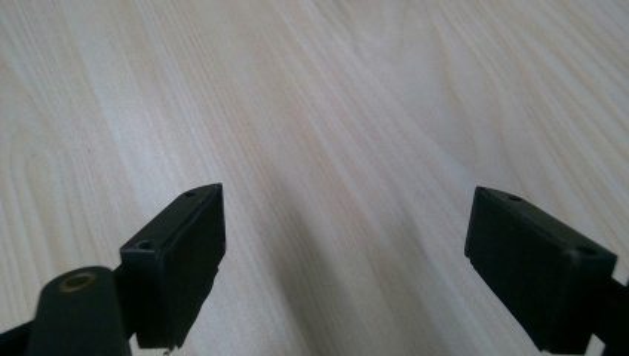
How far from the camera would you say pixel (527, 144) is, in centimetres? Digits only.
13.6
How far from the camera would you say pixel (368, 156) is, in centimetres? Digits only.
13.7
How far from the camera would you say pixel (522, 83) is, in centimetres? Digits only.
14.1
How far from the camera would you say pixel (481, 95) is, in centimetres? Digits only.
14.1
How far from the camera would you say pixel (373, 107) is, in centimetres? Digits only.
14.2
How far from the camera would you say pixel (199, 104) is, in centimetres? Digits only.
14.5
